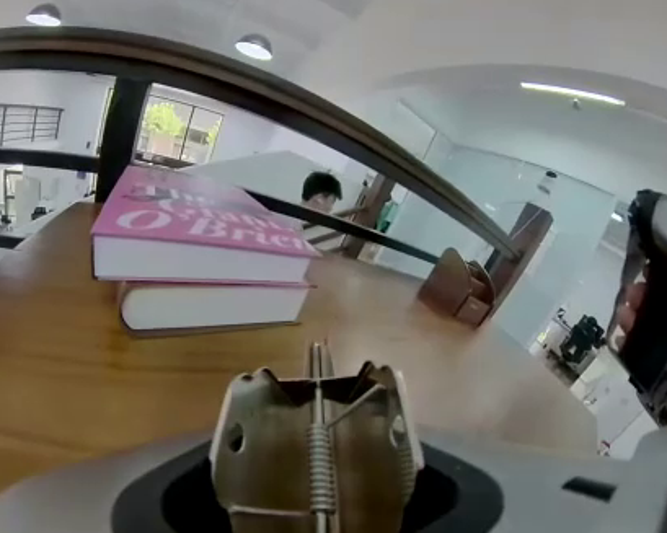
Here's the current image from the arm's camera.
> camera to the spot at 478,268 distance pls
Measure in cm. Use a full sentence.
The range from the camera to the spot at 478,268 is 56.4 centimeters.
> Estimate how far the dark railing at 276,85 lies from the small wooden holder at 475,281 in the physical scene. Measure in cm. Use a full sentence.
In the real scene, the small wooden holder at 475,281 and the dark railing at 276,85 are separated by 56.5 centimeters, point to point.
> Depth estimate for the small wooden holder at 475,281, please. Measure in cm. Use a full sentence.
In this image, the depth of the small wooden holder at 475,281 is roughly 52.8 centimeters.
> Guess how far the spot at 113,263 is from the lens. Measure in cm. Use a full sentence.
From the lens, the spot at 113,263 is about 11.4 centimeters away.
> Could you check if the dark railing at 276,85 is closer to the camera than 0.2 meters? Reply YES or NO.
NO
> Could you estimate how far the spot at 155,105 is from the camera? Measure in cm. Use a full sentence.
Seen from the camera, the spot at 155,105 lies at a depth of 479.1 centimeters.
